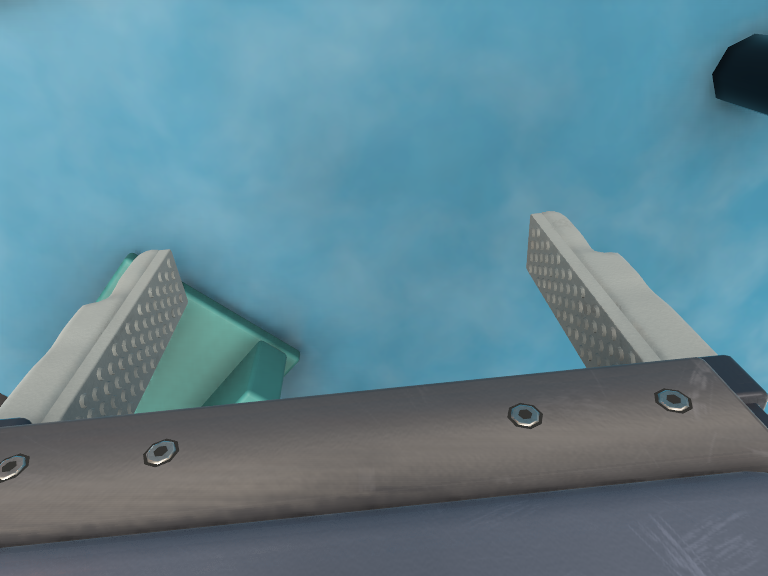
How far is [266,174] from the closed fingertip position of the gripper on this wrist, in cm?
7.0

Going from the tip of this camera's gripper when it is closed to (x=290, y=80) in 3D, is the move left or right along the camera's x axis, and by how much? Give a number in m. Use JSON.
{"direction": "left", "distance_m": 0.025}

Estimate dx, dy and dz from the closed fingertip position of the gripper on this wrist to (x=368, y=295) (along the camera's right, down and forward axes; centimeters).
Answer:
(0.2, 1.3, 7.8)

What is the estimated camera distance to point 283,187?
0.212 m

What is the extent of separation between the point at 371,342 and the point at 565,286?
0.136 m

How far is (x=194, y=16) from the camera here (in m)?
0.178

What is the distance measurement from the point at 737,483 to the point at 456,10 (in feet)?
0.569

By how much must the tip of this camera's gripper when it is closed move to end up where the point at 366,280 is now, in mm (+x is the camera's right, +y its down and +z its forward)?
(1, 6, 73)

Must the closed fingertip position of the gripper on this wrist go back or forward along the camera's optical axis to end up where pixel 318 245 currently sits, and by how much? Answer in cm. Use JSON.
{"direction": "forward", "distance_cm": 6.3}

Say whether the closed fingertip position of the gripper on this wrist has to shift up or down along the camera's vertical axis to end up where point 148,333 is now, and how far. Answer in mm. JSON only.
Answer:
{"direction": "down", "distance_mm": 21}

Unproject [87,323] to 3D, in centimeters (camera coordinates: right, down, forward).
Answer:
(-7.1, 0.9, 12.3)

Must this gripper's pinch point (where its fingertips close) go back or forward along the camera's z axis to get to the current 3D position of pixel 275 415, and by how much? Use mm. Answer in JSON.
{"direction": "back", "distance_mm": 89}

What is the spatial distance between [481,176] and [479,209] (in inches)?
0.58

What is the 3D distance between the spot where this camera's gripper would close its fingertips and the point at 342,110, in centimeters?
6.8

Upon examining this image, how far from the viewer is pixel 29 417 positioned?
9.6 cm

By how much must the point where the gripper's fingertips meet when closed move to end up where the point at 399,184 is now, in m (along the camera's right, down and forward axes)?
(0.016, -0.034, 0.051)

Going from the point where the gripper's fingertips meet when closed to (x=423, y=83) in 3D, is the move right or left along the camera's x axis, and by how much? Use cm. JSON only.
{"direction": "right", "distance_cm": 2.4}

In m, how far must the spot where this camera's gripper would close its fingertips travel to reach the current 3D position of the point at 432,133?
0.072

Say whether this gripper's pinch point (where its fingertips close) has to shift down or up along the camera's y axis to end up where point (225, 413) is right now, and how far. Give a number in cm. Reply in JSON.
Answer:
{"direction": "down", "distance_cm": 2.8}

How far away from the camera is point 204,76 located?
18.8cm
